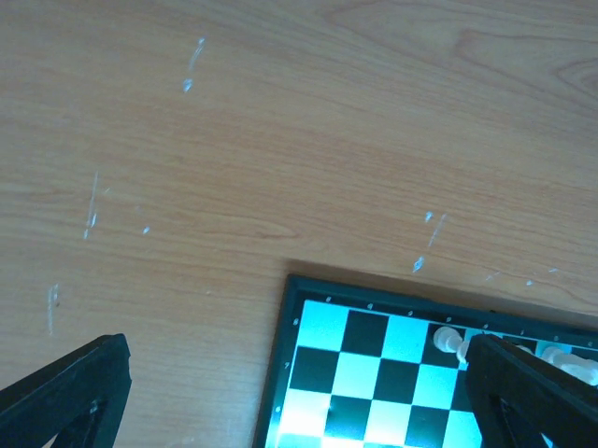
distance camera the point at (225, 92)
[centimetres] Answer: 26.2
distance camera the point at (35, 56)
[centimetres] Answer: 24.3
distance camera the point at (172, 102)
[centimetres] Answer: 25.7
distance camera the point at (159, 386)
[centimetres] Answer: 26.0
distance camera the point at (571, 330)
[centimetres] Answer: 29.2
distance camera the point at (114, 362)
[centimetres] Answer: 8.8
